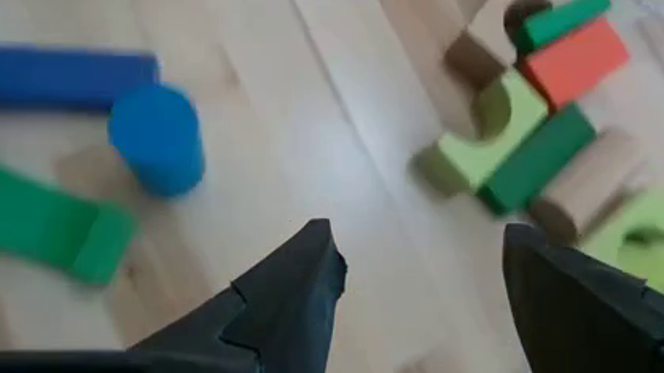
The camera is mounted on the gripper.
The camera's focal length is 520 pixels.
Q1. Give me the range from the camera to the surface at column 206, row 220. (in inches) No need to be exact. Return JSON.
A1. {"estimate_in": 9}

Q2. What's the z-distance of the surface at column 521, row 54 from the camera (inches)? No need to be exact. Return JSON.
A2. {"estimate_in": 10}

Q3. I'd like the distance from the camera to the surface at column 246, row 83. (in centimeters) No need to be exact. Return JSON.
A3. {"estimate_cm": 25}

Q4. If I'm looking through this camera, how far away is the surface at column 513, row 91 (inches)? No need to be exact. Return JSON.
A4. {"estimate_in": 10}

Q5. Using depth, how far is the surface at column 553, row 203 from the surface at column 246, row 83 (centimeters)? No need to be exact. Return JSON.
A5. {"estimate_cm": 16}

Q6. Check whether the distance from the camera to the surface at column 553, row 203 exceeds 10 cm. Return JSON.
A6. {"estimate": true}

